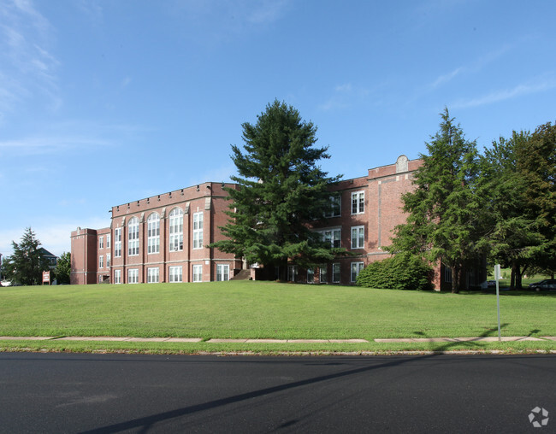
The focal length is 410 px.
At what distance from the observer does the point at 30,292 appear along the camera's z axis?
28.0 meters

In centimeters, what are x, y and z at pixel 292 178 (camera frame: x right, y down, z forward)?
(129, -335, 3544)

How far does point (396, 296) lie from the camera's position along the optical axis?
25.8 meters

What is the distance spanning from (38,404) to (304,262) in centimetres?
3149

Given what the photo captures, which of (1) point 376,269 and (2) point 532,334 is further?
(1) point 376,269

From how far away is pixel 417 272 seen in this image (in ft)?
109

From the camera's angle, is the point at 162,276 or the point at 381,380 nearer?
the point at 381,380

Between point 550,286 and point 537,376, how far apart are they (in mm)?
45245

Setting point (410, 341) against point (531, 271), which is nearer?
point (410, 341)

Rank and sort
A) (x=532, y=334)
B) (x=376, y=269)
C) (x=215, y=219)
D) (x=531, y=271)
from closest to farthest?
(x=532, y=334)
(x=376, y=269)
(x=215, y=219)
(x=531, y=271)

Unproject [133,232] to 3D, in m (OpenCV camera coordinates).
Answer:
(-20.98, 2.30, 60.00)

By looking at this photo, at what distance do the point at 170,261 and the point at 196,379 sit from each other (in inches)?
1845

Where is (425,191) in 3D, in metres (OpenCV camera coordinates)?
(11.17, -1.91, 31.20)

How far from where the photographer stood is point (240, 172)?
39.7 metres

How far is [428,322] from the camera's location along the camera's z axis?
1587 centimetres

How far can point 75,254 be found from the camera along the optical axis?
3108 inches

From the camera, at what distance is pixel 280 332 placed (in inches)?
527

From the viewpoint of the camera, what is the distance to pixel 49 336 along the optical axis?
1350 centimetres

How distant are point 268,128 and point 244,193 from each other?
6873 mm

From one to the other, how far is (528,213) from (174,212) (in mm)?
39341

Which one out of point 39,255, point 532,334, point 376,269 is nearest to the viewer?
point 532,334

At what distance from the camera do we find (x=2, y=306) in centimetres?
2034

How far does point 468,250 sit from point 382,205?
982 centimetres
